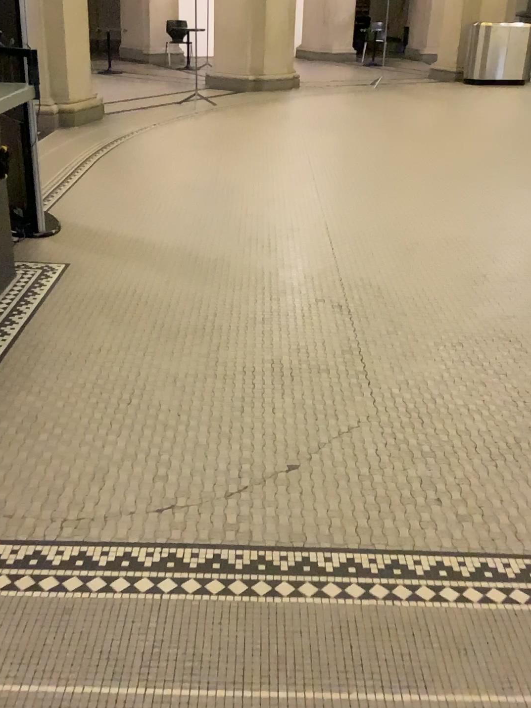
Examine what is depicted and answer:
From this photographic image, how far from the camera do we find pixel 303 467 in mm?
2634

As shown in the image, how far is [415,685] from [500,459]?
1.08 metres

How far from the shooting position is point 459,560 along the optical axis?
87.8 inches

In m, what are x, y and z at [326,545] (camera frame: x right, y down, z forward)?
(0.17, 0.55, 2.27)

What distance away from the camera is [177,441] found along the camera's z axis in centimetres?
275

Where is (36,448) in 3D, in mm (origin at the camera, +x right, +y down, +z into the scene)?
(-774, 320, 2667)

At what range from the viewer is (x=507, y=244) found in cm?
496

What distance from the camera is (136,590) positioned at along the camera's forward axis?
2.08 metres

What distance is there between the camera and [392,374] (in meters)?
3.30

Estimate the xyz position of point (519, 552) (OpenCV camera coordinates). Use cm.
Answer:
(72, 57, 227)

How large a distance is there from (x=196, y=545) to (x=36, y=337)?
1.62 meters

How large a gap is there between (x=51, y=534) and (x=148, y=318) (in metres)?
1.62

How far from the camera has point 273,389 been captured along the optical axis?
3133 millimetres

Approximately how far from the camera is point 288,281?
4.25m

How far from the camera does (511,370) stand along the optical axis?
337 centimetres

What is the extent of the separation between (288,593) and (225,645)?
24cm

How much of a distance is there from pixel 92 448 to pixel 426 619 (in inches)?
49.2

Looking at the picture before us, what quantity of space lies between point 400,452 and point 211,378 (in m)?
0.86
